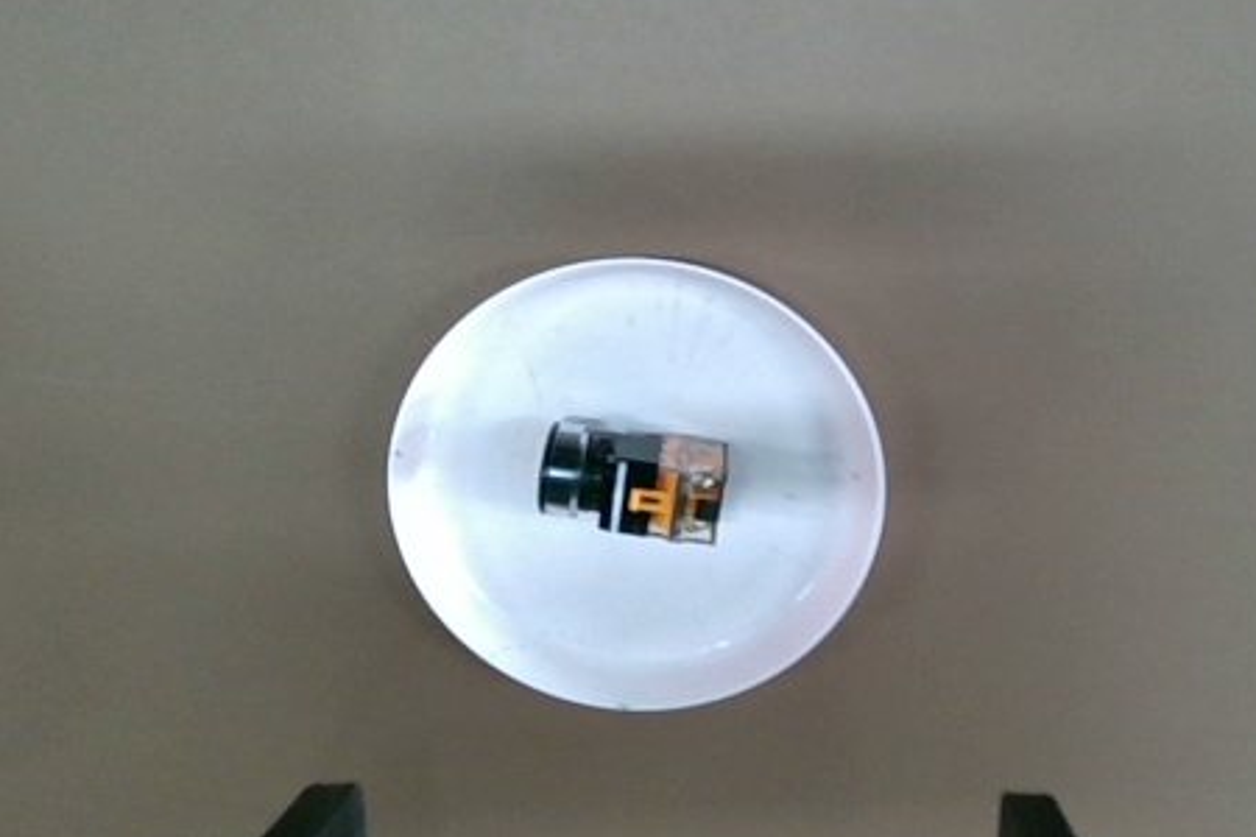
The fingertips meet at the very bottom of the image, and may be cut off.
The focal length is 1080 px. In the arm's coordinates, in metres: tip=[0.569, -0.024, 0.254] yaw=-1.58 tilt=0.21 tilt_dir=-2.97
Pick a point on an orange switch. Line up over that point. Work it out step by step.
Orange switch: pixel (632, 481)
Going straight down, the gripper lands at: (699, 367)
Error right in the picture ≈ -0.026 m
Error up in the picture ≈ -0.033 m
Picture right, in the arm's axes = (cos(yaw), sin(yaw)) = (cos(-1.58), sin(-1.58)) = (-0.009, -1.000)
Picture up, in the arm's axes = (-sin(yaw), cos(yaw)) = (1.000, -0.009)
Move = error right × picture right + error up × picture up = -0.026 × (-0.009, -1.000) + (-0.033) × (1.000, -0.009) = (-0.033, 0.026) m
Goal = tip + move = (0.569, -0.024) + (-0.033, 0.026) = (0.536, 0.002) m
Length of the move = √((-0.033)² + 0.026²) = 0.042 m
Lined up to begin with (within 0.02 m)? 0.042 ≥ 0.02, so no
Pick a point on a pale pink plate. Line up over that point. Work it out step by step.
Pale pink plate: pixel (621, 617)
Going straight down, the gripper lands at: (699, 367)
Error right in the picture ≈ -0.036 m
Error up in the picture ≈ -0.106 m
Picture right, in the arm's axes = (cos(yaw), sin(yaw)) = (cos(-1.58), sin(-1.58)) = (-0.009, -1.000)
Picture up, in the arm's axes = (-sin(yaw), cos(yaw)) = (1.000, -0.009)
Move = error right × picture right + error up × picture up = -0.036 × (-0.009, -1.000) + (-0.106) × (1.000, -0.009) = (-0.106, 0.037) m
Goal = tip + move = (0.569, -0.024) + (-0.106, 0.037) = (0.463, 0.013) m
Length of the move = √((-0.106)² + 0.037²) = 0.112 m
Lined up to begin with (within 0.02 m)? 0.112 ≥ 0.02, so no
